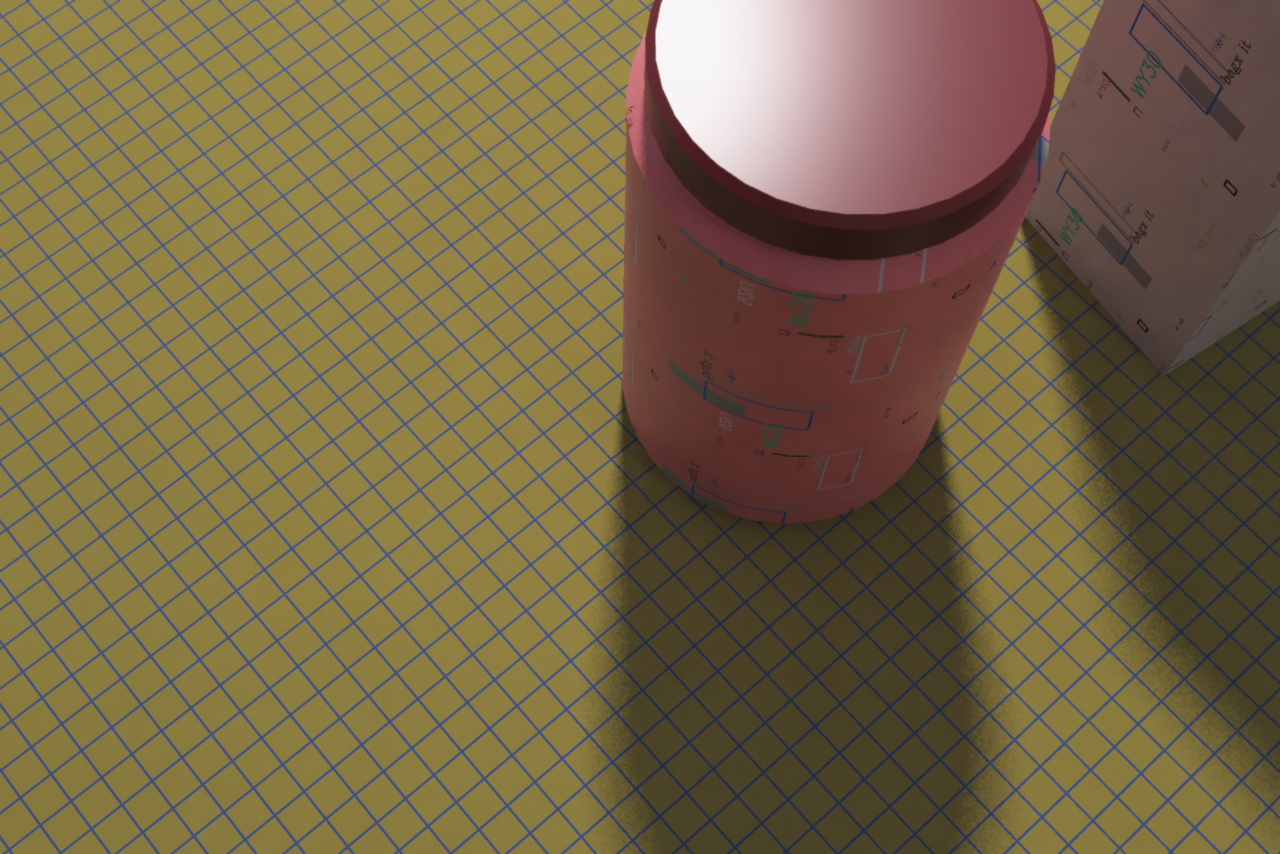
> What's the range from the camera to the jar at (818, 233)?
Approximately 30.1 centimetres.
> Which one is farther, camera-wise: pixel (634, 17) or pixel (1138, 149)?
Pixel (634, 17).
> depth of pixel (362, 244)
Approximately 46.4 centimetres.
